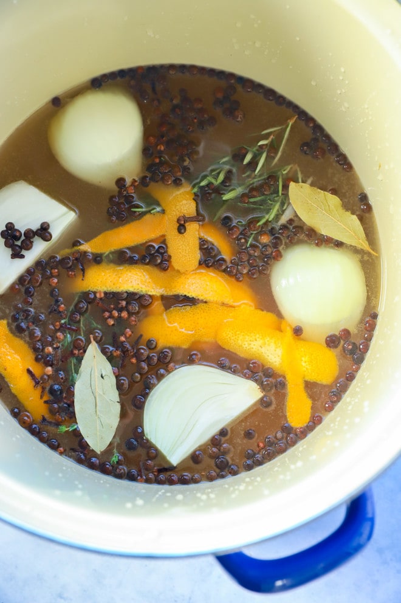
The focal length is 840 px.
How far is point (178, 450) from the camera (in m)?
0.53
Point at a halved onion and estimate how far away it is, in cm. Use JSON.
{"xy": [98, 137], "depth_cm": 52.8}
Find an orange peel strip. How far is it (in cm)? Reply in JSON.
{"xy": [164, 282], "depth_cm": 53.6}
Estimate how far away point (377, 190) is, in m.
0.53
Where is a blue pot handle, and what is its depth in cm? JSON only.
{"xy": [307, 557], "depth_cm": 46.6}
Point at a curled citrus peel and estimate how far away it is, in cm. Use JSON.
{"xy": [251, 345], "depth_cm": 53.0}
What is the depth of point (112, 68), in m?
0.53
